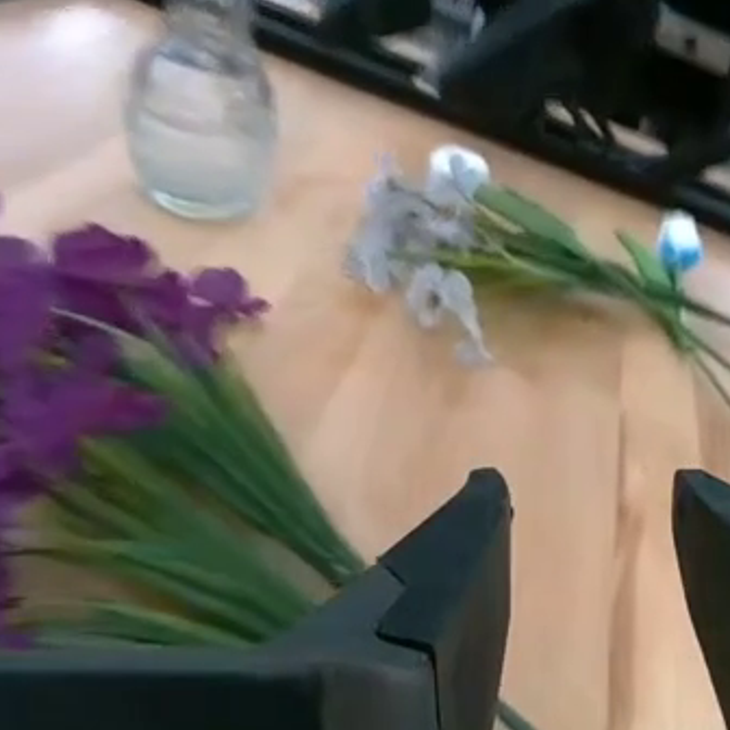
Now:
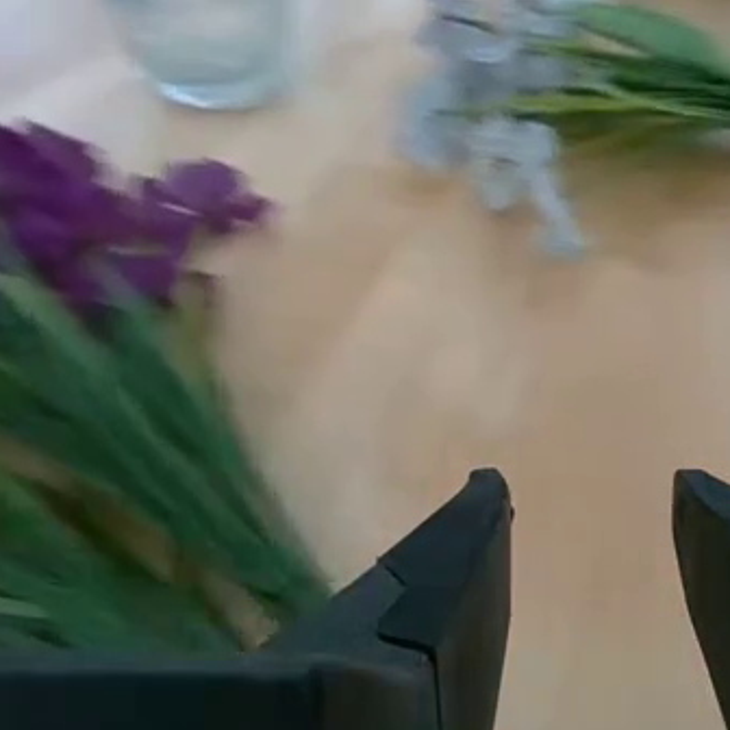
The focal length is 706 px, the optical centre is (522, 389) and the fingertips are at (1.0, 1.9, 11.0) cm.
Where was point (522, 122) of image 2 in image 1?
[447, 270]
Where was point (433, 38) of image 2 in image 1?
[383, 198]
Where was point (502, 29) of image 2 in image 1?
[435, 202]
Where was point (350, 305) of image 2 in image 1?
[329, 385]
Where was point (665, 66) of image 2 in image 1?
[538, 241]
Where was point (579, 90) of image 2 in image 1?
[482, 251]
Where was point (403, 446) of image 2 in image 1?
[381, 484]
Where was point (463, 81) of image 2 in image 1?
[396, 229]
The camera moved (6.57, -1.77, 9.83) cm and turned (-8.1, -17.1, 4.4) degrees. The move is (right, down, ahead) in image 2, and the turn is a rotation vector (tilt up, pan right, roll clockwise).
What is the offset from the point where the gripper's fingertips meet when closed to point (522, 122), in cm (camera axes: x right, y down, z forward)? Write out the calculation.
Match in image 1: (447, 270)
Lens distortion: small
Without the rotation = (447, 270) rotated by (8.1, 17.1, -4.4) degrees = (647, 160)
Shift in x = 647 − 522 = 125 px
Pixels from centre = 647 − 522 = 125 px
Depth = (focal length × move right − pixels from centre × move ahead) ÷ shift = (706 × 6.57 − 125 × 9.83) ÷ 125 = (4638.42 − 1228.75) ÷ 125 = 3409.67 ÷ 125 = 27.3 cm
Right of the camera = (x − centre x) × depth ÷ focal length = (522 − 522) × 27.3 ÷ 706 = 0.0 cm
Down from the camera = (y − centre y) × depth ÷ focal length = (122 − 389) × 27.3 ÷ 706 = -10.3 cm
From the fingertips = (right, down, depth) − fingertips = (0.0, -10.3, 27.3) − (1.0, 1.9, 11.0) = (-1.0, -12.2, 16.3) cm
Between the fingers? no
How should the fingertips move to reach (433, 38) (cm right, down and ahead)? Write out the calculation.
Match in image 1: (383, 198)
Lens distortion: small
Without the rotation = (383, 198) rotated by (8.1, 17.1, -4.4) degrees = (576, 93)
Shift in x = 576 − 433 = 143 px
Pixels from centre = 576 − 522 = 54 px
Depth = (focal length × move right − pixels from centre × move ahead) ÷ shift = (706 × 6.57 − 54 × 9.83) ÷ 143 = (4638.42 − 530.82) ÷ 143 = 4107.6 ÷ 143 = 28.7 cm
Right of the camera ≈ -3.7 cm
Down from the camera ≈ -14.4 cm
From the fingertips = (right, down, depth) − fingertips = (-3.7, -14.4, 28.7) − (1.0, 1.9, 11.0) = (-4.7, -16.3, 17.7) cm
Between the fingers? no
